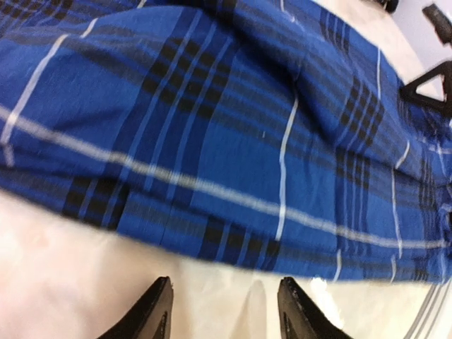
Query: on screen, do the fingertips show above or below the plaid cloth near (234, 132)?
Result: below
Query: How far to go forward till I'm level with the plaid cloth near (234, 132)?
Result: ~0.054 metres
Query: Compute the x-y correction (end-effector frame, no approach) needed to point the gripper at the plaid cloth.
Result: 0.005 metres to the right and 0.052 metres up
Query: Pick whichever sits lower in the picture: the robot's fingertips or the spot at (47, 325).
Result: the spot at (47, 325)
